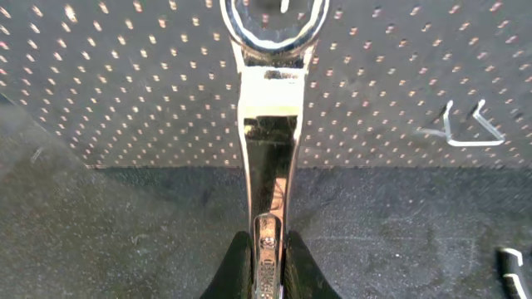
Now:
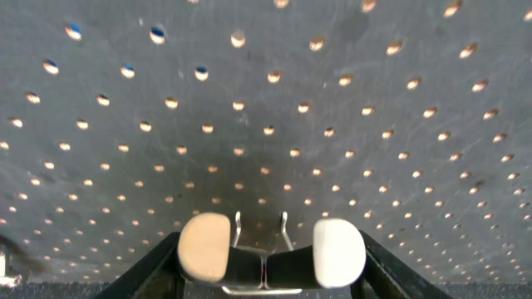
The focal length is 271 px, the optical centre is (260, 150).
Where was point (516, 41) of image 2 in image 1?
out of view
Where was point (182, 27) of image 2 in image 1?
out of view
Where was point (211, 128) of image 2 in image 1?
[474, 40]
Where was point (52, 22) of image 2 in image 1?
out of view
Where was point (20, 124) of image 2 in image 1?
[365, 47]
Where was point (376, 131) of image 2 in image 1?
out of view
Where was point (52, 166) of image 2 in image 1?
[359, 73]
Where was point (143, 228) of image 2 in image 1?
[376, 118]
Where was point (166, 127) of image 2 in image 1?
[447, 42]
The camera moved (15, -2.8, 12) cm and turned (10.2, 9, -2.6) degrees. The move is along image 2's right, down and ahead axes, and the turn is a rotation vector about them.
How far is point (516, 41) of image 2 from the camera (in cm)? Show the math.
Same point in image 1: out of view, so can't triangulate
Estimated depth ≈ 9.0 cm
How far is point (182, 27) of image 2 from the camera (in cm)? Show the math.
Same point in image 1: out of view, so can't triangulate
Estimated depth ≈ 8.5 cm
